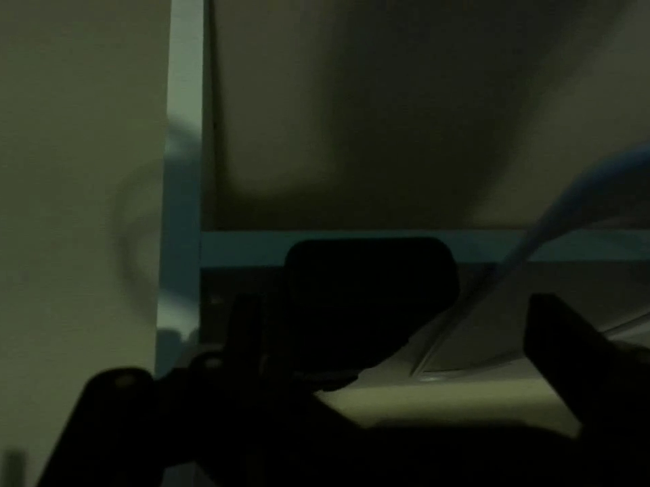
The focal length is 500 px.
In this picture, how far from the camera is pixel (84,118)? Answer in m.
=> About 0.570 m from the camera.
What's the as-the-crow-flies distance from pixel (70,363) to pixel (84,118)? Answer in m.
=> That's roughly 0.280 m.
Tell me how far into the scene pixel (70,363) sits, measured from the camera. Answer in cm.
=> Pixel (70,363) sits about 50.2 cm away.
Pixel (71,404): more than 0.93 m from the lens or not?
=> no
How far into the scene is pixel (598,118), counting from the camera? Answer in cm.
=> I'd estimate 43.1 cm.
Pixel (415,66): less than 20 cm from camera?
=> no
